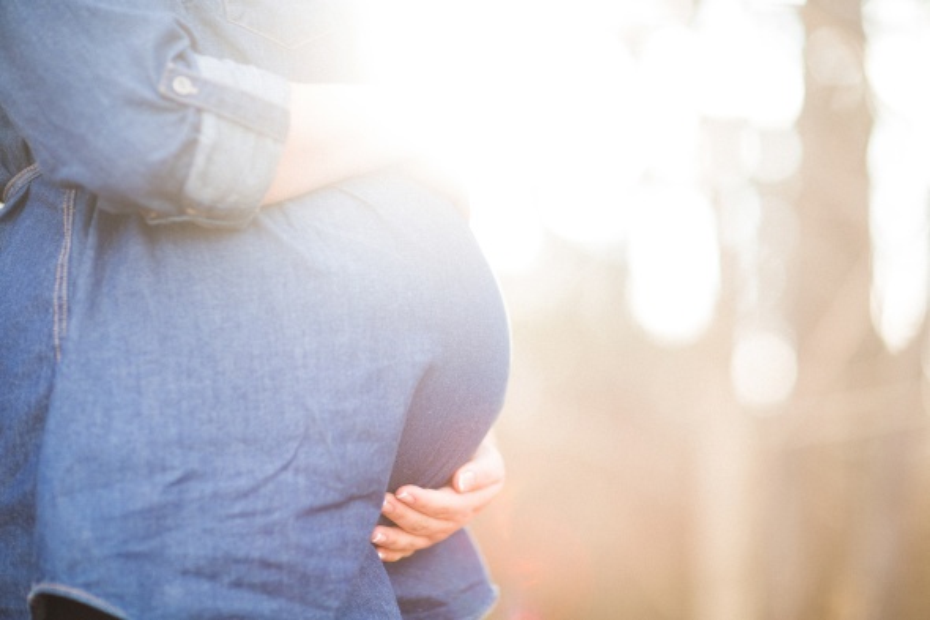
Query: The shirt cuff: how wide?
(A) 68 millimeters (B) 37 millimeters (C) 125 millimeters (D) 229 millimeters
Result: C
